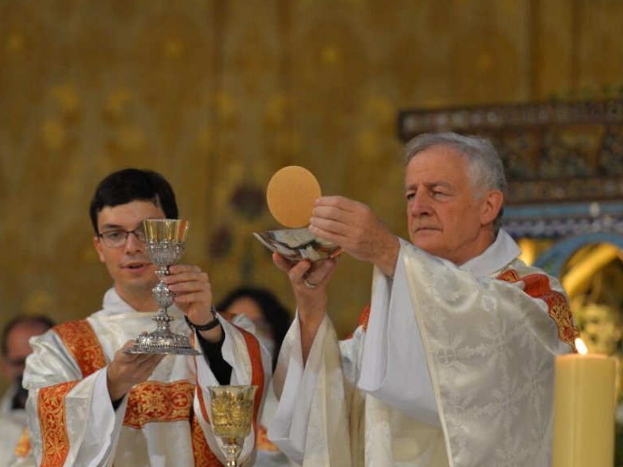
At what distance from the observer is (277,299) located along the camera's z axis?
1488cm

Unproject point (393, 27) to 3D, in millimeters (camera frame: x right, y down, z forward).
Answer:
(410, -1028, 16917)

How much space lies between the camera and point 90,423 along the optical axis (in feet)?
25.3

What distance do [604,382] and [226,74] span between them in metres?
12.0

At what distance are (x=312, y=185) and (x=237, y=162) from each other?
9.69 metres

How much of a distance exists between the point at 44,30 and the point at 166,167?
41.8 inches

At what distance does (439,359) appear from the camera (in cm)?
732

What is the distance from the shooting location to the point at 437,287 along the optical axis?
24.1 ft

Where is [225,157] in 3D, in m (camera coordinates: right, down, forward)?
(-0.44, -0.39, 17.16)

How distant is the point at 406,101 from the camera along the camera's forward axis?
16789mm

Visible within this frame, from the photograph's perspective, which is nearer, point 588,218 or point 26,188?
point 588,218

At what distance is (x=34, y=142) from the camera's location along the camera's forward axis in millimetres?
17615

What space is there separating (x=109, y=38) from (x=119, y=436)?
31.7ft

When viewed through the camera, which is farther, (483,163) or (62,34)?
(62,34)

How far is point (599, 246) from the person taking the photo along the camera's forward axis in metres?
13.1

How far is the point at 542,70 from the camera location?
646 inches

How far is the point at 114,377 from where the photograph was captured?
7.61 m

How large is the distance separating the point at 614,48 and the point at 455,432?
896cm

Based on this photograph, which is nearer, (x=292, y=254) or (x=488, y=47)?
(x=292, y=254)

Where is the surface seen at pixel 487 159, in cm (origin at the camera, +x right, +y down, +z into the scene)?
(43, -18, 827)

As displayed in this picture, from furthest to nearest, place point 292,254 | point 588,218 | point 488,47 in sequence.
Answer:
point 488,47 → point 588,218 → point 292,254

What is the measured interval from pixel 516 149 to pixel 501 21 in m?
3.40

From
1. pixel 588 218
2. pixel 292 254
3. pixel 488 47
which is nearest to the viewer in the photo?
pixel 292 254
